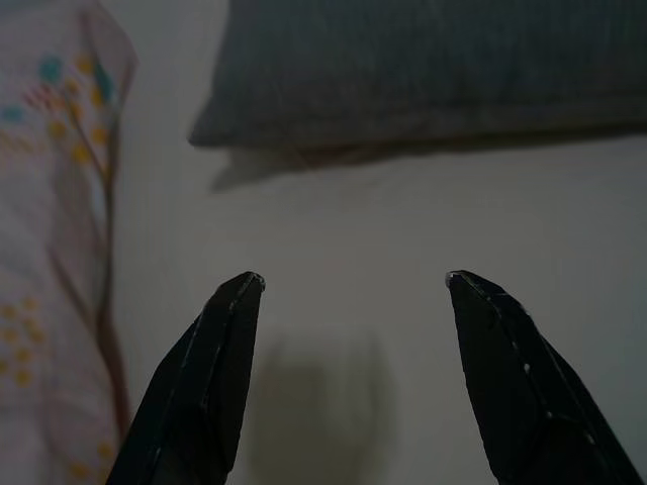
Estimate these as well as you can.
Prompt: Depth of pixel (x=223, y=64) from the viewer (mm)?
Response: approximately 270 millimetres

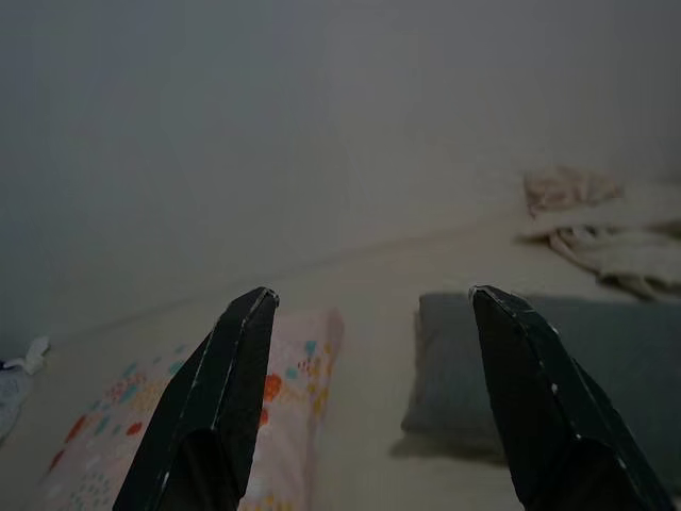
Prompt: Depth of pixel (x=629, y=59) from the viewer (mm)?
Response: approximately 938 millimetres

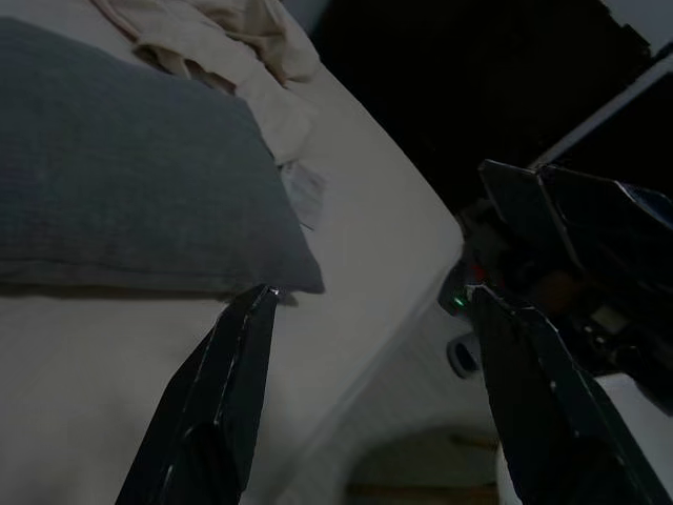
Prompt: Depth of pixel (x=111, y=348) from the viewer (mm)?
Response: approximately 333 millimetres

